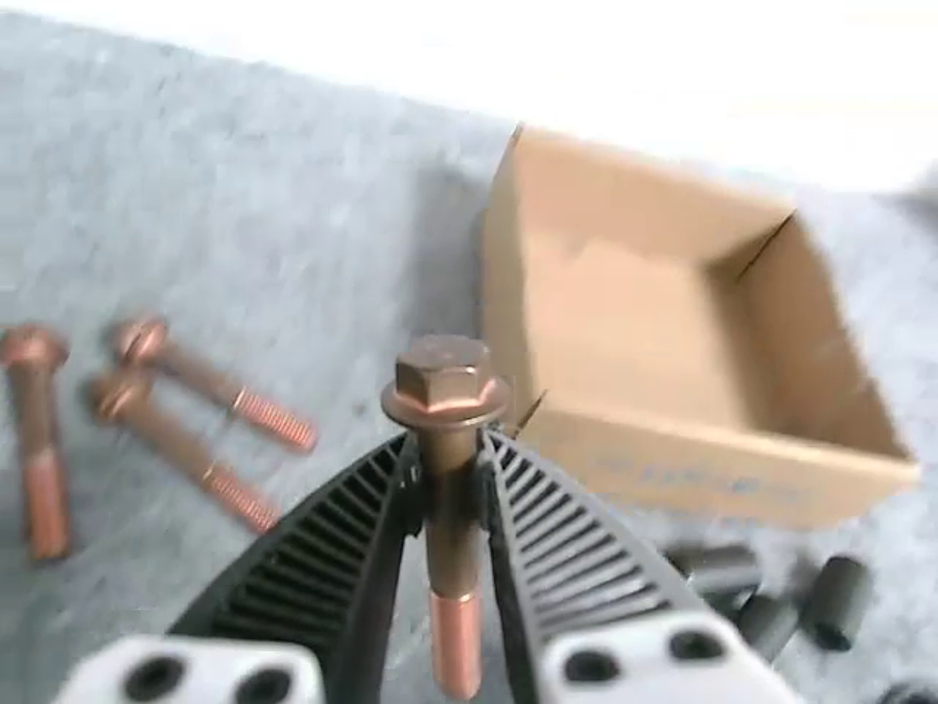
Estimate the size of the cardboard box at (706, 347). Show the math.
Actual span ≈ 17.3 cm
Opposite edges: (484, 292), (876, 390)
Apparent span = √((876 − 484)² + (390 − 292)²) = 404 px
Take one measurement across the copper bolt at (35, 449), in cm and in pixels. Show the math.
Actual span ≈ 7.5 cm
Opposite edges: (33, 324), (37, 559)
Apparent span = √((37 − 33)² + (559 − 324)²) = 235 px
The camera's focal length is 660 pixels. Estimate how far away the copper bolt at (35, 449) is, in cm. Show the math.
Depth = focal length × actual span / apparent span = 660 × 7.5 / 235 = 21.1 cm
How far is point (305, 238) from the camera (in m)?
0.295
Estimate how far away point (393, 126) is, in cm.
36.7
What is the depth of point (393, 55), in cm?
37.0
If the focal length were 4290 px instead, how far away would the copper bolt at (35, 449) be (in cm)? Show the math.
Depth = focal length × actual span / apparent span = 4290 × 7.5 / 235 = 136.9 cm
